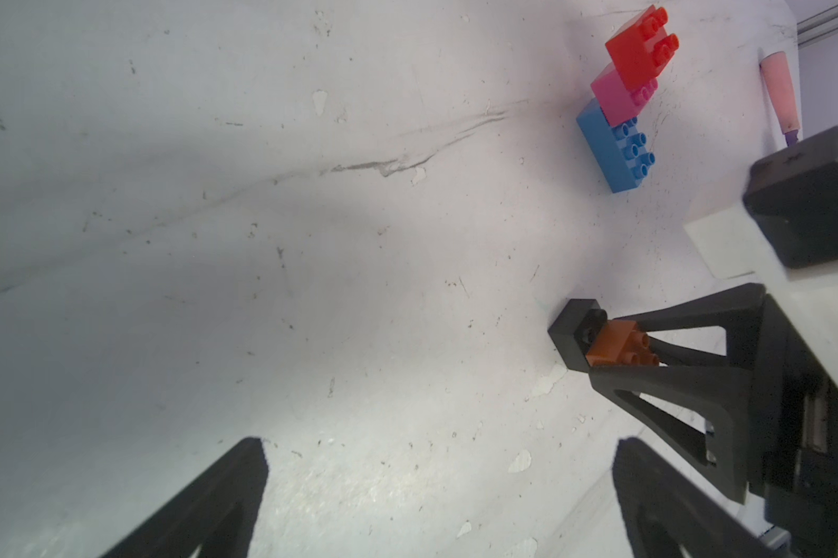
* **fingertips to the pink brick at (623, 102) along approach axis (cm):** 18
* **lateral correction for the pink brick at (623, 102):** right
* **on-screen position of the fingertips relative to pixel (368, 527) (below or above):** above
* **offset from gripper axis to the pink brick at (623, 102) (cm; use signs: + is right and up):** (11, 7)
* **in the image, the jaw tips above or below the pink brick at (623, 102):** below
